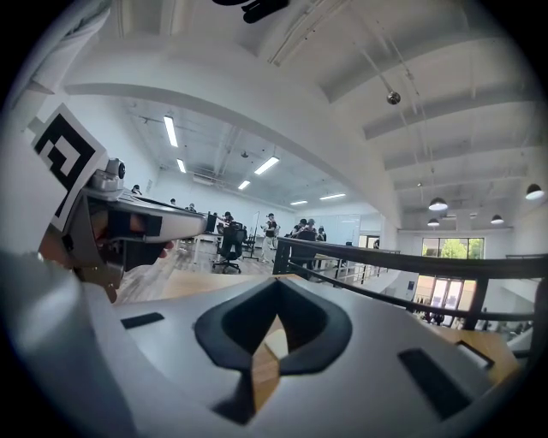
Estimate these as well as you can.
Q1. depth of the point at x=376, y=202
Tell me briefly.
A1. 2.88 meters or so.

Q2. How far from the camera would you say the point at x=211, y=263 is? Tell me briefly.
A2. Around 2.93 meters.

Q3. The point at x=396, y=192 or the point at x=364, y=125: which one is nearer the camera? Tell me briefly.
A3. The point at x=364, y=125, I think.

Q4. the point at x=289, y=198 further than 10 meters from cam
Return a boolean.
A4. false

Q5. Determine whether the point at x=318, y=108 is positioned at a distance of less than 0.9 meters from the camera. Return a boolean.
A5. false

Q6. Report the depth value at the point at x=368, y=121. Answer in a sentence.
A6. The camera is 2.23 meters from the point at x=368, y=121.

